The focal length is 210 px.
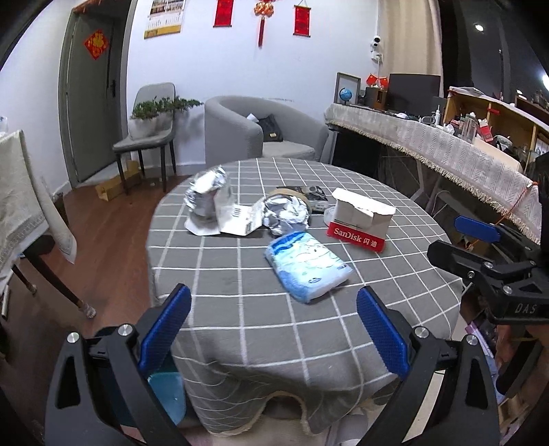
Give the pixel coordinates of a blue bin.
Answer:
(164, 395)

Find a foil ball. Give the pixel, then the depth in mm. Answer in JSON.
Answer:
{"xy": [286, 213], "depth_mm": 228}

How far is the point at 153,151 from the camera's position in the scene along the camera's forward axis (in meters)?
1.504

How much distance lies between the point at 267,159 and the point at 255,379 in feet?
1.493

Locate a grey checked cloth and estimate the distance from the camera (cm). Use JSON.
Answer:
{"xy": [240, 274], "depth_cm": 19.4}

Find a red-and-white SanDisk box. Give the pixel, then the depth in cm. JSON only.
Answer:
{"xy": [360, 220], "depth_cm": 25.0}

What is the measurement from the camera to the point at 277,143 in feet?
4.327

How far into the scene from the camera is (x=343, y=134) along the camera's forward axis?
4.829 ft

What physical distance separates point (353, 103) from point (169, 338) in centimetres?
201.5

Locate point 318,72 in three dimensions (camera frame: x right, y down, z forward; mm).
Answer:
(383, -1284, 1378)

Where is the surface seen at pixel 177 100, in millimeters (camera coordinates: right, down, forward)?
(-663, -887, 1168)

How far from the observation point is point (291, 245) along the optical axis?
0.694 ft

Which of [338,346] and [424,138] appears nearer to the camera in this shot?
[338,346]

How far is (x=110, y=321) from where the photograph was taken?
1.870ft

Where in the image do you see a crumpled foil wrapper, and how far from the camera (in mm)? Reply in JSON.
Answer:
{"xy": [206, 192], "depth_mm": 213}

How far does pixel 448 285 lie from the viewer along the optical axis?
0.187 m

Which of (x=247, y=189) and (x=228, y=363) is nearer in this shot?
(x=228, y=363)

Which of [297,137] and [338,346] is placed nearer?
[338,346]

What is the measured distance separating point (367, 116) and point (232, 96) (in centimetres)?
95.4

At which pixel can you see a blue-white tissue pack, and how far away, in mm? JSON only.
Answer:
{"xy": [307, 266], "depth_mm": 188}

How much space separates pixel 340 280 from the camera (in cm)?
18.0

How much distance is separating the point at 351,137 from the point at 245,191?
148.4cm

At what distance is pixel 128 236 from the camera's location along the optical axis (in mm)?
974
